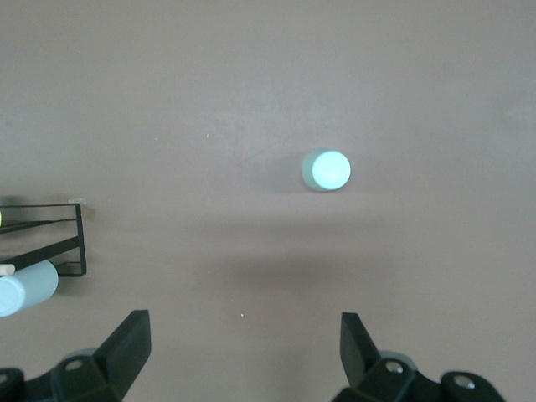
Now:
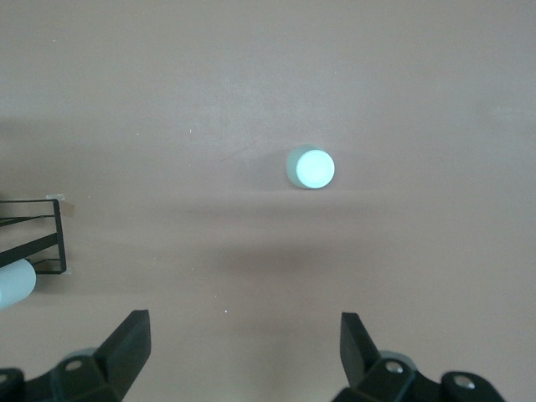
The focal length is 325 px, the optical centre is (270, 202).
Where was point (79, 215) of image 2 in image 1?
[100, 219]
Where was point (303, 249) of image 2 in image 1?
[319, 252]
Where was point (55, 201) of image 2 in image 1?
[77, 205]
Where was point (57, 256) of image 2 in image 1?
[78, 259]
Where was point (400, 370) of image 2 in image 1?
on the gripper
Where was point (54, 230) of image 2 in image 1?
[76, 233]
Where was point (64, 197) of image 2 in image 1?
[85, 201]
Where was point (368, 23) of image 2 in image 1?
[381, 27]
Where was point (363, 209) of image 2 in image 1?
[379, 212]
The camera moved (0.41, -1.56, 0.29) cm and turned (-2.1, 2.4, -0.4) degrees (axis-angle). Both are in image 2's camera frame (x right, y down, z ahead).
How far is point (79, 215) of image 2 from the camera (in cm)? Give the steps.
Same point in image 1: (100, 219)
Lens distortion: small
Without the rotation = (100, 219) rotated by (2.1, -2.4, 0.4) degrees = (82, 206)
Disparity in y = 206 − 215 = -9 px, too small to triangulate
Depth by eye ≈ 55.5 cm
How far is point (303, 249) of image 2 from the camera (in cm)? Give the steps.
Same point in image 1: (319, 252)
Lens distortion: small
Without the rotation = (319, 252) rotated by (2.1, -2.4, 0.4) degrees = (305, 240)
Disparity in y = 240 − 249 = -9 px, too small to triangulate
Depth by eye ≈ 57.4 cm
